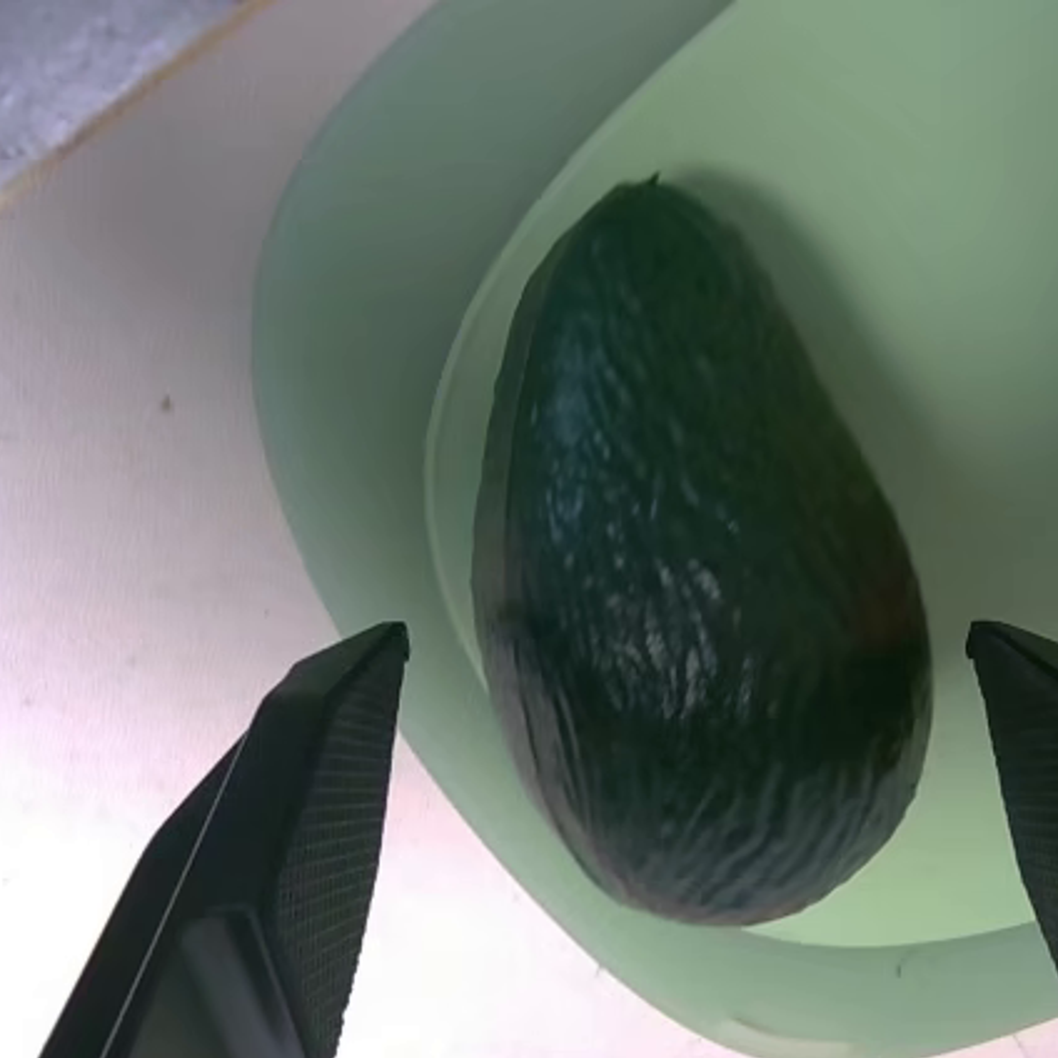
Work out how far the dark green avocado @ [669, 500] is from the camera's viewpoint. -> about 0.114 meters
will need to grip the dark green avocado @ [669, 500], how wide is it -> about 0.058 meters
